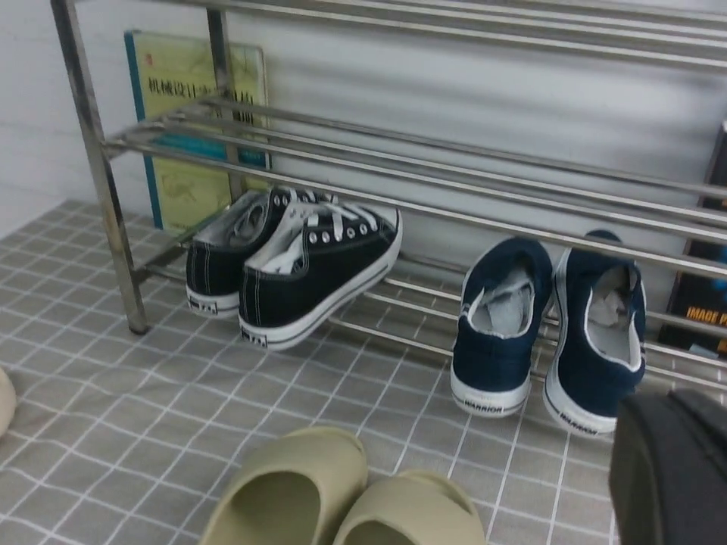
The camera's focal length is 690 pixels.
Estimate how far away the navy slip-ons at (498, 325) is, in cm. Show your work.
True size: about 6.7 cm
Edge pixels: (458, 316), (537, 335)
Size in the image = sqrt((537 - 458)^2 + (335 - 316)^2) = 81 px
Depth = focal length * true size / size in the image = 690 * 6.7 / 81 = 57.1 cm
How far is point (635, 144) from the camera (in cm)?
74.5
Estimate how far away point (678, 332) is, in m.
0.75
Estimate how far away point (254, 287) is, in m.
0.65
